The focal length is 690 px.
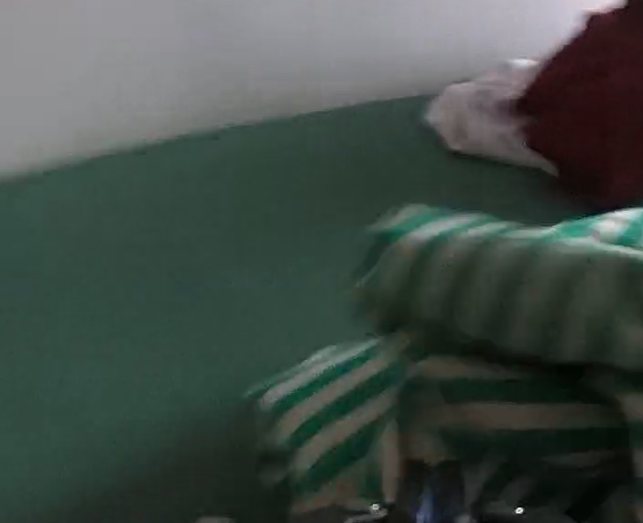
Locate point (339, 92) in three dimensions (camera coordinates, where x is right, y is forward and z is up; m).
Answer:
(0.014, 0.632, 0.159)

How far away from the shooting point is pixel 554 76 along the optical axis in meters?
0.493

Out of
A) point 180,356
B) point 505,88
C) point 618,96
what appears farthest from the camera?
point 505,88

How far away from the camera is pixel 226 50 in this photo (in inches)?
22.66

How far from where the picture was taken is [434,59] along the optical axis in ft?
2.125

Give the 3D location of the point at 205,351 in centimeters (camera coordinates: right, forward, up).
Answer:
(-5.9, 33.7, -4.4)

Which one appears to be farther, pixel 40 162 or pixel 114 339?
pixel 40 162

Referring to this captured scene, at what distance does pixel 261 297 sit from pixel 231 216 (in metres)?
0.097

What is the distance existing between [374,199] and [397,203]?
0.018 metres

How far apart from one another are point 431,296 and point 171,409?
7.35 inches

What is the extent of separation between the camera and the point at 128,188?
49.7cm

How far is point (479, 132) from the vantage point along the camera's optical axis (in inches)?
20.44

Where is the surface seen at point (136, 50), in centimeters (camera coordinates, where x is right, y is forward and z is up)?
(-16.1, 54.8, 17.8)

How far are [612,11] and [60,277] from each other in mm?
440

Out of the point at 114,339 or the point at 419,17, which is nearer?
the point at 114,339

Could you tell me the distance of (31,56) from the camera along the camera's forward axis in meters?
0.517

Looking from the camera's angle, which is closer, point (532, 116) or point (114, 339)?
point (114, 339)

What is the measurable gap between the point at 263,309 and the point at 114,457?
4.76 inches

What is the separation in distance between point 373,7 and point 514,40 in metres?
0.166

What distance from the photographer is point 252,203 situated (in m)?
0.466

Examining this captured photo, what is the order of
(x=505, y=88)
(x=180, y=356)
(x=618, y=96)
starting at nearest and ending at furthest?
(x=180, y=356) < (x=618, y=96) < (x=505, y=88)

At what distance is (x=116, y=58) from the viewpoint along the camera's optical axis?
1.788 ft

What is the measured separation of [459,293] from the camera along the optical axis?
0.148 meters
